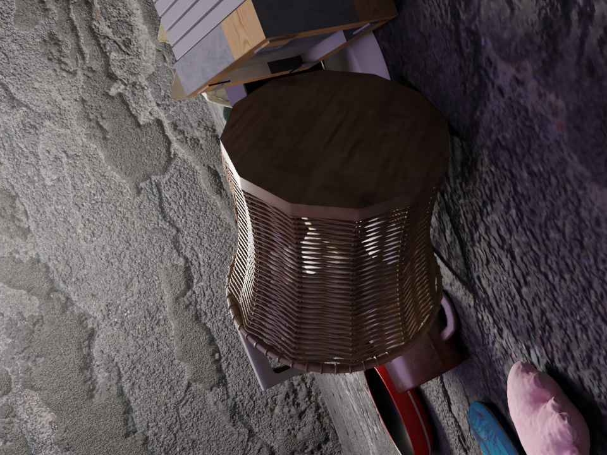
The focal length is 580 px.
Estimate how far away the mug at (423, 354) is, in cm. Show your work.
Endpoints: (457, 316), (392, 388)
True span ~ 11.5 cm
Span in the image = sqrt((457 - 392)**2 + (388 - 316)**2) = 97 px
Distance from the camera = focal length * true span / span in the image = 580 * 11.5 / 97 = 68.8 cm
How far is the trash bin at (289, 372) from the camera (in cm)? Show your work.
Endpoints: (227, 294), (390, 359)
True span ~ 25.2 cm
Span in the image = sqrt((390 - 227)**2 + (359 - 294)**2) = 175 px
Distance from the camera = focal length * true span / span in the image = 580 * 25.2 / 175 = 83.5 cm
